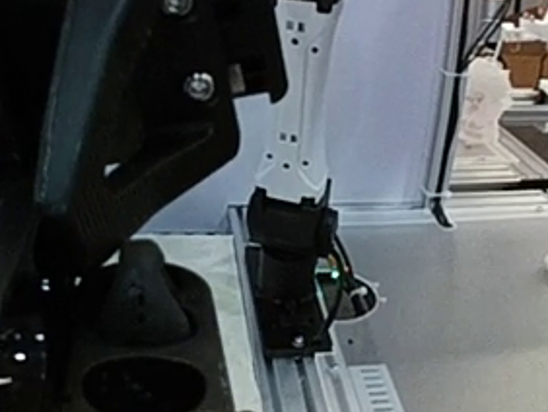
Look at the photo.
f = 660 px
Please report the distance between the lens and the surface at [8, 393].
73 millimetres
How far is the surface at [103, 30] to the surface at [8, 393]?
64 millimetres
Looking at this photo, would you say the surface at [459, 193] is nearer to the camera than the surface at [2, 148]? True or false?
false
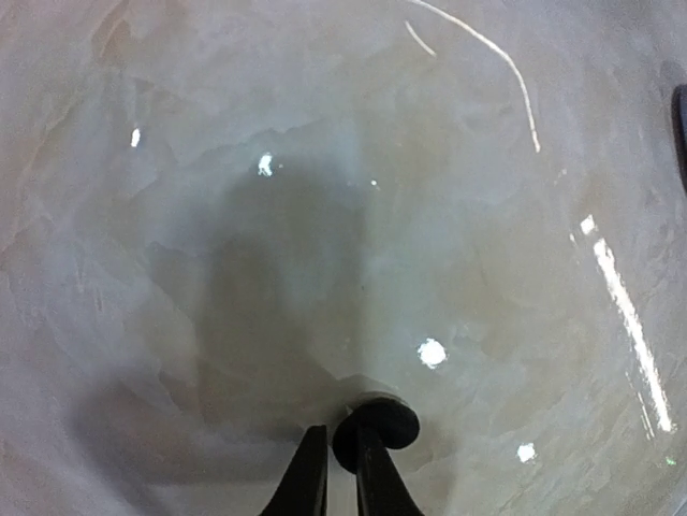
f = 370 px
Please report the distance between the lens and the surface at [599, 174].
108 millimetres
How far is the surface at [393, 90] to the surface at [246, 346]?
81 millimetres
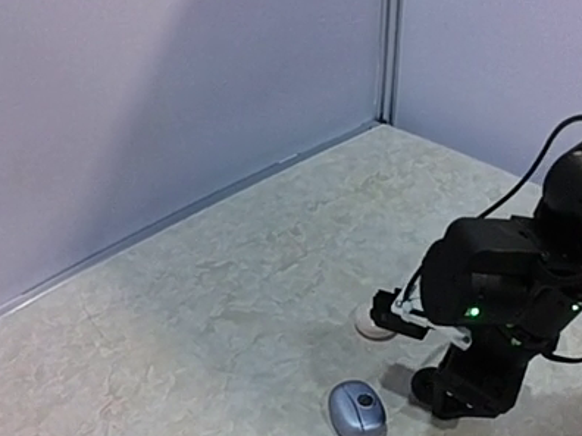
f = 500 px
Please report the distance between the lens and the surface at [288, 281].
611 millimetres
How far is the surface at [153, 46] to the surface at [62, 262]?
316 millimetres
